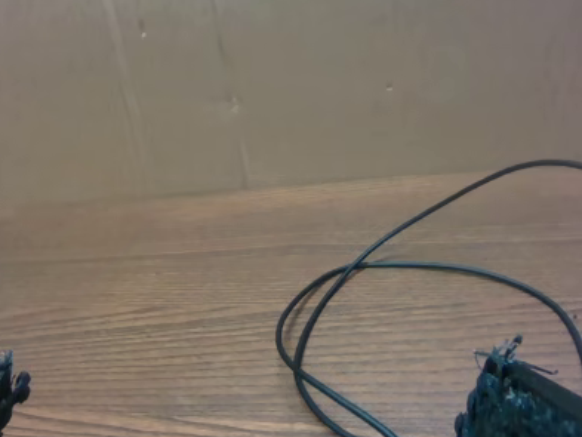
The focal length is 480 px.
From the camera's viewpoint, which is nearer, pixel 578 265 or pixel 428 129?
pixel 578 265

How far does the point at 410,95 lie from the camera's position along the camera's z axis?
577mm

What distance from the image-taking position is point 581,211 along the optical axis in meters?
0.492

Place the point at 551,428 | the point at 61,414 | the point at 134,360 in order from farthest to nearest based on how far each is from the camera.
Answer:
the point at 134,360 > the point at 61,414 > the point at 551,428

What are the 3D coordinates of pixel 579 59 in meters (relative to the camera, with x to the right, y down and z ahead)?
(0.309, -0.171, 0.538)

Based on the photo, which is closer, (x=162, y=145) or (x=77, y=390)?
(x=77, y=390)

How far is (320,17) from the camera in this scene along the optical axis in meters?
0.550

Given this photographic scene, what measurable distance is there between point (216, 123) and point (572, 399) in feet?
1.920

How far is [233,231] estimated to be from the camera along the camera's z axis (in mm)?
553

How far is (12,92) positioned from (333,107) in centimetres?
45.2

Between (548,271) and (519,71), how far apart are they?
25.0 centimetres

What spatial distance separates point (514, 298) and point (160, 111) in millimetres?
468

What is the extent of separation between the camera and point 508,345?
348mm

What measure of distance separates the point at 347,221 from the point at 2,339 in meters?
0.366

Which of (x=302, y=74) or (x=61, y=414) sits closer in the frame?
(x=61, y=414)

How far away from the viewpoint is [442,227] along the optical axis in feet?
1.646

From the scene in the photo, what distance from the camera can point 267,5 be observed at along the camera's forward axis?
1.810 ft

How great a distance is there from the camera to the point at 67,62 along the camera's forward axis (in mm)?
613

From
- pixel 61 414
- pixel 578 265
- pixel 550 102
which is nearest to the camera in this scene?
pixel 61 414

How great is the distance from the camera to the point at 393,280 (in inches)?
17.07

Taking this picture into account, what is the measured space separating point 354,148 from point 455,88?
135 millimetres

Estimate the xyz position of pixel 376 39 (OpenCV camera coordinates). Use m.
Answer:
(0.097, -0.205, 0.553)

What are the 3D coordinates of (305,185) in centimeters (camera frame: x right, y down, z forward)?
(1.8, -4.4, 64.0)
